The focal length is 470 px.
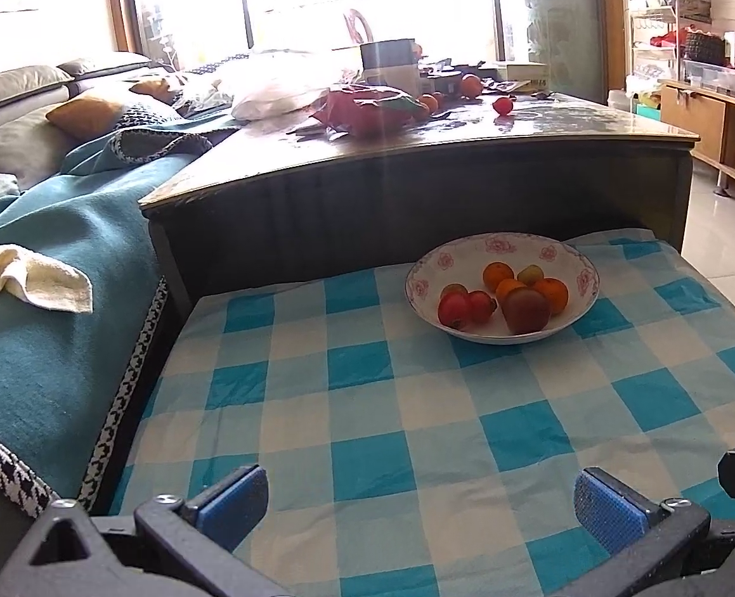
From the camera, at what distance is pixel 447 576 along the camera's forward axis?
0.229 metres

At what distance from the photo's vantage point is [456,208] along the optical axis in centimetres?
49.4

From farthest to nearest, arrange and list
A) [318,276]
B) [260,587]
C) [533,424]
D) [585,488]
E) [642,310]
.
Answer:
[318,276]
[642,310]
[533,424]
[585,488]
[260,587]

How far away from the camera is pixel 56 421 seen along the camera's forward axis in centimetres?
27.6

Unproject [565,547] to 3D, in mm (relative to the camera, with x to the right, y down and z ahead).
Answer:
(113, 142, 227)

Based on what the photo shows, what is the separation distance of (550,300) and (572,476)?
16.8 centimetres

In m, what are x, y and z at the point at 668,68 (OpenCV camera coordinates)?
(1.333, -1.134, 1.676)

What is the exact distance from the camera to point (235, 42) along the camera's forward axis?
245.0 cm

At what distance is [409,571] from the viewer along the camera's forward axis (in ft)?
0.775

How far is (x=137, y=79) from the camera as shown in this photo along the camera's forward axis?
68.90 inches

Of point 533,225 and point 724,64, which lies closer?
point 533,225

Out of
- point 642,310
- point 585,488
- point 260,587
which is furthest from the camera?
point 642,310

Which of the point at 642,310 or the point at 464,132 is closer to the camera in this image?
the point at 642,310

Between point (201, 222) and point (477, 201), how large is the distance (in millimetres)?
297

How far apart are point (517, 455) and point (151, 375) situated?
1.178 feet

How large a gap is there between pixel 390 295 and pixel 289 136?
0.319m

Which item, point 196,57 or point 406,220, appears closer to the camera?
point 406,220

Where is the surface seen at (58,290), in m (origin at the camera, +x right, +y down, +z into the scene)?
(-0.258, -0.015, 0.333)

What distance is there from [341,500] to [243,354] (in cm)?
20.2

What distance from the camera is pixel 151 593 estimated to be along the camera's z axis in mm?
56

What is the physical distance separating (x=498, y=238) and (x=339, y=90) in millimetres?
245

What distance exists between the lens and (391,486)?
29.3 centimetres

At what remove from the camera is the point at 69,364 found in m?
0.315
